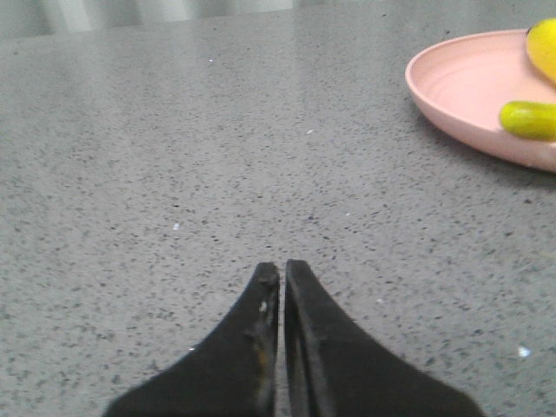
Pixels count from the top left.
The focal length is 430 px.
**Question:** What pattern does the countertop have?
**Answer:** It has a fine speckled pattern of light and dark flecks on grey.

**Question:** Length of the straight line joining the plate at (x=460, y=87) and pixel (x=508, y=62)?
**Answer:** 5.3 centimeters

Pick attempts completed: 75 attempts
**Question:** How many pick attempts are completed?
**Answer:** 75 pick attempts are completed.

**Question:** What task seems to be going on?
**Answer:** Possibly moving yellow items on or off a plate

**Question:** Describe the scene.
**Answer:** A speckled grey surface fills most of the view, with a pink plate holding yellow items at the upper right, partly cut off by the edge. Dark gripper fingers reach in from the bottom of the picture.

